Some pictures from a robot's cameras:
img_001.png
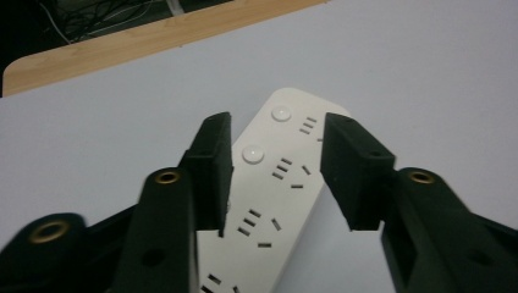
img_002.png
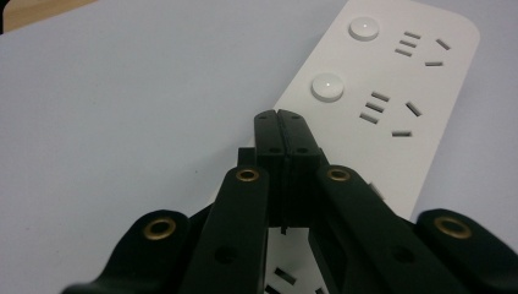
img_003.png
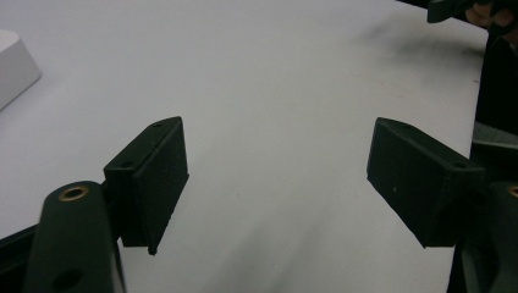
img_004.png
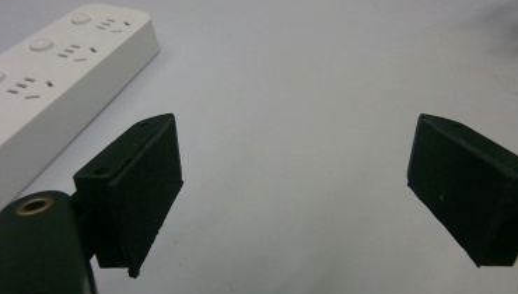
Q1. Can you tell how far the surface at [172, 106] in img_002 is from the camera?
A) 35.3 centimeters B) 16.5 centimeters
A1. B) 16.5 centimeters

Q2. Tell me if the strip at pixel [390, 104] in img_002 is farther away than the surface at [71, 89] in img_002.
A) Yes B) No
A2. B) No

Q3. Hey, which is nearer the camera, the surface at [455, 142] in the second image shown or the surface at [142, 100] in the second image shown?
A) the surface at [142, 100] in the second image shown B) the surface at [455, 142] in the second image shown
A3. B) the surface at [455, 142] in the second image shown

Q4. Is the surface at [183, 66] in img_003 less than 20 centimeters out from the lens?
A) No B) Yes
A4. A) No

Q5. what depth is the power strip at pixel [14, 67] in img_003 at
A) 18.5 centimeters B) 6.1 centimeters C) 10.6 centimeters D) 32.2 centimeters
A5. A) 18.5 centimeters

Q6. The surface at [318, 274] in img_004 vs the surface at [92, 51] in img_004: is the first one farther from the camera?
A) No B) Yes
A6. A) No

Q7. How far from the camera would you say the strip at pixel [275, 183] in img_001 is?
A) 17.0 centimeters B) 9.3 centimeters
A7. A) 17.0 centimeters

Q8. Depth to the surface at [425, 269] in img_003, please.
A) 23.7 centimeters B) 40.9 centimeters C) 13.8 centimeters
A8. C) 13.8 centimeters

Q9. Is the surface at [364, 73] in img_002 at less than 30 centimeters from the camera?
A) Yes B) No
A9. A) Yes

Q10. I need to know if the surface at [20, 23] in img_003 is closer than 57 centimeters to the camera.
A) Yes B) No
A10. A) Yes

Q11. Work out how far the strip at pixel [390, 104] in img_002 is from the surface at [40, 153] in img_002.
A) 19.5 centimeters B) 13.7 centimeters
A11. A) 19.5 centimeters

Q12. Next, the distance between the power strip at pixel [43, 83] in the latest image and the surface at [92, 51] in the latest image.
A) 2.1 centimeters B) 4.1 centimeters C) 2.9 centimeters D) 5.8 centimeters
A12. B) 4.1 centimeters

